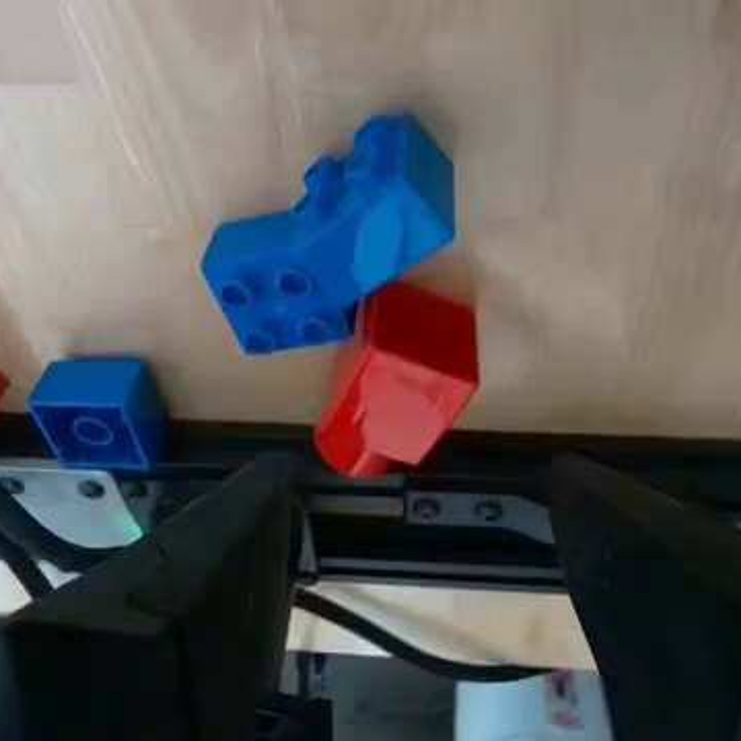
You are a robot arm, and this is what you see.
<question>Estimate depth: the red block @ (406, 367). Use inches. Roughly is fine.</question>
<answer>7 inches</answer>
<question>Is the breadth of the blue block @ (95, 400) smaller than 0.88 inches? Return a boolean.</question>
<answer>false</answer>
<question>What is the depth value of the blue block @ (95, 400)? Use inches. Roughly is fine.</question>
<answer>8 inches</answer>
